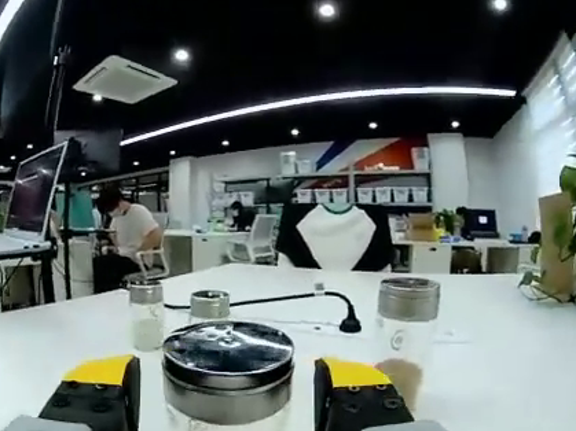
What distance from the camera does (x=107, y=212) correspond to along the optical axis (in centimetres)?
205.9

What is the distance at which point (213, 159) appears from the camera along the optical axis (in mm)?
6163

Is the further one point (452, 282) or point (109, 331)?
point (452, 282)

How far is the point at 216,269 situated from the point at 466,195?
15.291 ft

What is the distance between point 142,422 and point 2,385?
0.536 feet

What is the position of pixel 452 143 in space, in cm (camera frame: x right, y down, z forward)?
(293.4, -124.9, 437.4)

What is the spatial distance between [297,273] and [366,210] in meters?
0.415

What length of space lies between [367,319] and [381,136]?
5102 millimetres

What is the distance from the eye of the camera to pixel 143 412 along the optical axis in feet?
0.609

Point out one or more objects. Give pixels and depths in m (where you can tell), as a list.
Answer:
- white table [518, 380]
- bottle [230, 430]: 0.081 m

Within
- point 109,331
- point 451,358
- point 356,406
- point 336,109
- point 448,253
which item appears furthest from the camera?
point 336,109

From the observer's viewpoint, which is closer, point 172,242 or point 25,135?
point 25,135

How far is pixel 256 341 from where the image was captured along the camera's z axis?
0.357ft

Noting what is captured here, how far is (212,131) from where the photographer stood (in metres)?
5.407

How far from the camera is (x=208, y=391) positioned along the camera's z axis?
8.0 cm

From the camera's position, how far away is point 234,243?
11.305ft

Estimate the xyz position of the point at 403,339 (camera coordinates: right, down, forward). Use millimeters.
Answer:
(95, 93, 200)

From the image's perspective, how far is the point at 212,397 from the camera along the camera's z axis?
3.15 inches
